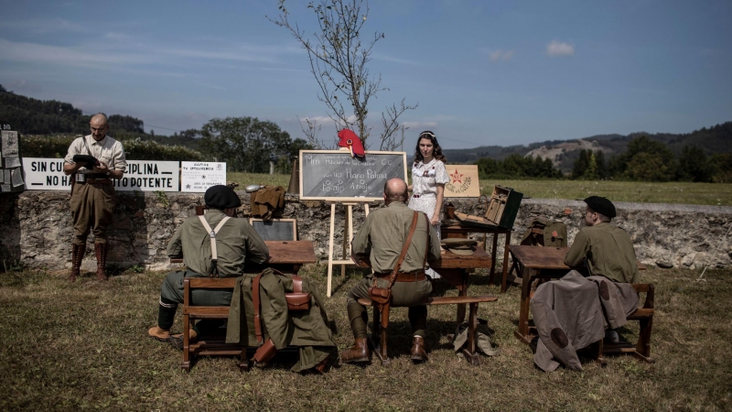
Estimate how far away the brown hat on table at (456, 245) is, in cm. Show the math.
Edge pixels: (441, 243), (476, 245)
Actual size ≈ 36.3 cm
Apparent size = √((476 − 441)² + (245 − 243)²) = 35 px
Focal length ≈ 520 px
Depth = focal length × actual size / apparent size = 520 × 36.3 / 35 = 539.3 cm
